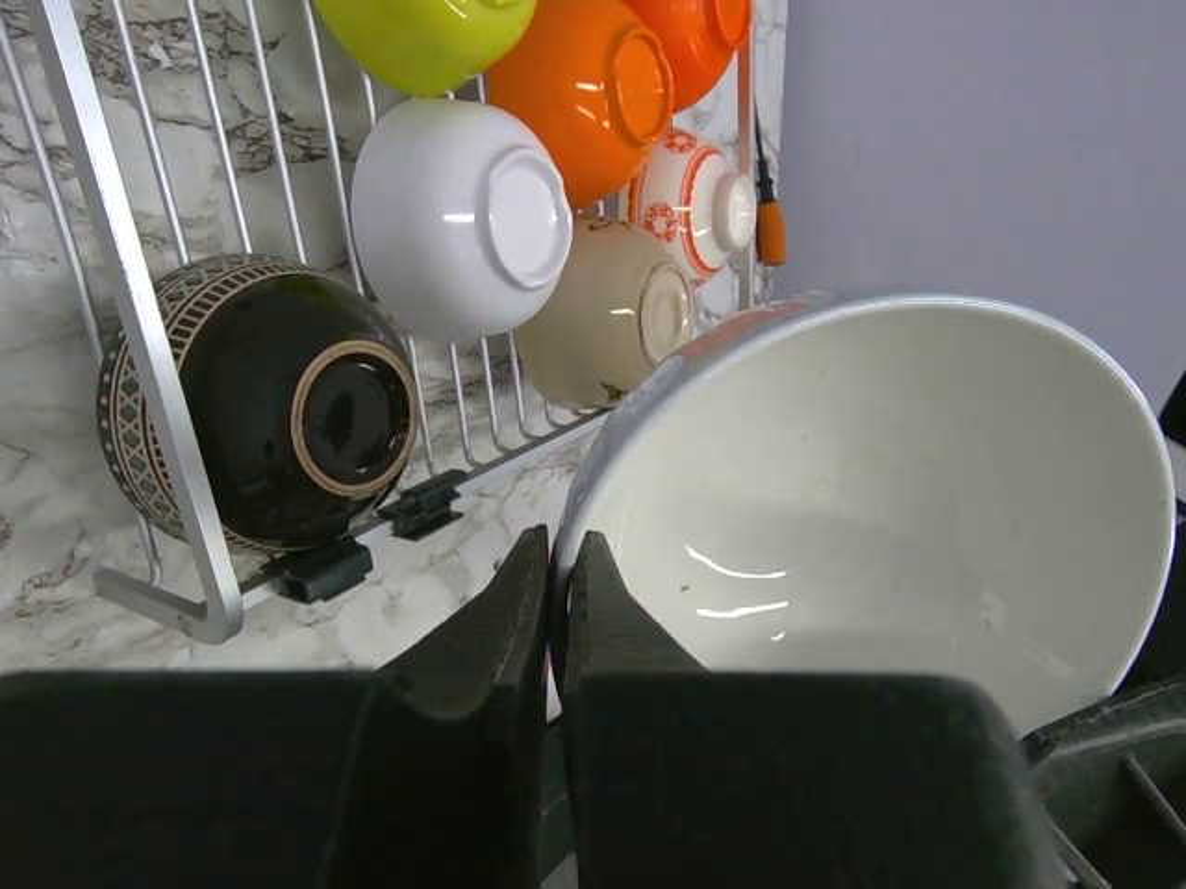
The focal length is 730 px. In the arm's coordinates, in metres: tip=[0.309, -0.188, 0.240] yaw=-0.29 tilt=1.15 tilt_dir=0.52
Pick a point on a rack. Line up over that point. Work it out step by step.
Rack: at (488, 426)
Spot straight below the gripper: (206, 478)
Gap right in the picture ≈ 0.223 m
Gap up in the picture ≈ -0.012 m, ignoring height (the point only appears above the landing spot because of the viewpoint)
Picture right, in the arm's axes = (cos(yaw), sin(yaw)) = (cos(-0.29), sin(-0.29)) = (0.958, -0.286)
Picture up, in the arm's axes = (-sin(yaw), cos(yaw)) = (0.286, 0.958)
Move = gap right · picture right + gap up · picture up = 0.223 · (0.958, -0.286) + (-0.012) · (0.286, 0.958) = (0.210, -0.075) m
Goal = tip + move = (0.309, -0.188) + (0.210, -0.075) = (0.519, -0.263) m
Length of the move = √(0.210² + (-0.075)²) = 0.223 m
Lined up before moving (within 0.02 m)? 0.223 ≥ 0.02, so no
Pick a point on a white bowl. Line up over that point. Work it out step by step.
White bowl: at (458, 208)
Spot straight below the gripper: (206, 478)
Gap right in the picture ≈ 0.105 m
Gap up in the picture ≈ 0.094 m
Picture right, in the arm's axes = (cos(yaw), sin(yaw)) = (cos(-0.29), sin(-0.29)) = (0.958, -0.286)
Picture up, in the arm's axes = (-sin(yaw), cos(yaw)) = (0.286, 0.958)
Move = gap right · picture right + gap up · picture up = 0.105 · (0.958, -0.286) + 0.094 · (0.286, 0.958) = (0.127, 0.060) m
Goal = tip + move = (0.309, -0.188) + (0.127, 0.060) = (0.436, -0.128) m
Length of the move = √(0.127² + 0.060²) = 0.140 m
Lined up before moving (within 0.02 m)? 0.140 ≥ 0.02, so no
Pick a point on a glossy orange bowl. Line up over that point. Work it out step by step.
Glossy orange bowl: at (586, 75)
Spot straight below the gripper: (206, 478)
Gap right in the picture ≈ 0.192 m
Gap up in the picture ≈ 0.169 m
Picture right, in the arm's axes = (cos(yaw), sin(yaw)) = (cos(-0.29), sin(-0.29)) = (0.958, -0.286)
Picture up, in the arm's axes = (-sin(yaw), cos(yaw)) = (0.286, 0.958)
Move = gap right · picture right + gap up · picture up = 0.192 · (0.958, -0.286) + 0.169 · (0.286, 0.958) = (0.232, 0.107) m
Goal = tip + move = (0.309, -0.188) + (0.232, 0.107) = (0.541, -0.081) m
Length of the move = √(0.232² + 0.107²) = 0.255 m
Lined up before moving (within 0.02 m)? 0.255 ≥ 0.02, so no
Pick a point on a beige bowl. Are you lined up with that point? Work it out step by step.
Beige bowl: at (616, 315)
Spot straight below the gripper: (206, 478)
Gap right in the picture ≈ 0.213 m
Gap up in the picture ≈ 0.054 m
Picture right, in the arm's axes = (cos(yaw), sin(yaw)) = (cos(-0.29), sin(-0.29)) = (0.958, -0.286)
Picture up, in the arm's axes = (-sin(yaw), cos(yaw)) = (0.286, 0.958)
Move = gap right · picture right + gap up · picture up = 0.213 · (0.958, -0.286) + 0.054 · (0.286, 0.958) = (0.219, -0.009) m
Goal = tip + move = (0.309, -0.188) + (0.219, -0.009) = (0.528, -0.197) m
Length of the move = √(0.219² + (-0.009)²) = 0.219 m
Lined up (within 0.02 m)? 0.219 ≥ 0.02, so no
